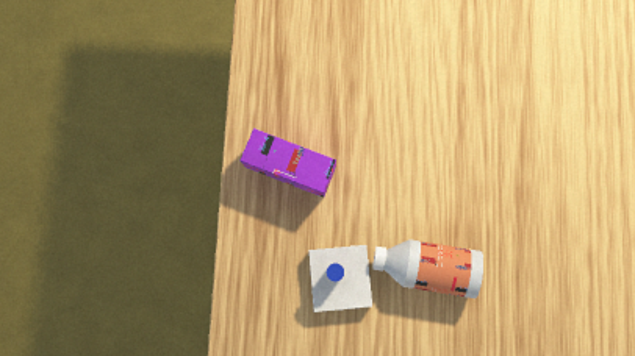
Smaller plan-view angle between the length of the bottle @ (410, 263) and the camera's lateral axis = 10°
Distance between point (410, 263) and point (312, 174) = 16.6 centimeters
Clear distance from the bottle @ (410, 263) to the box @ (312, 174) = 9.4 centimeters
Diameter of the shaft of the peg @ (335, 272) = 2.2 centimeters
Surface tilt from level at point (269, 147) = 0°
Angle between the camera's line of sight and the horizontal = 83°
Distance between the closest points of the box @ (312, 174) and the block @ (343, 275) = 6.8 centimeters
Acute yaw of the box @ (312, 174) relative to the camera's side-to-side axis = 21°
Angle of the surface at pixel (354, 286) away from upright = 90°
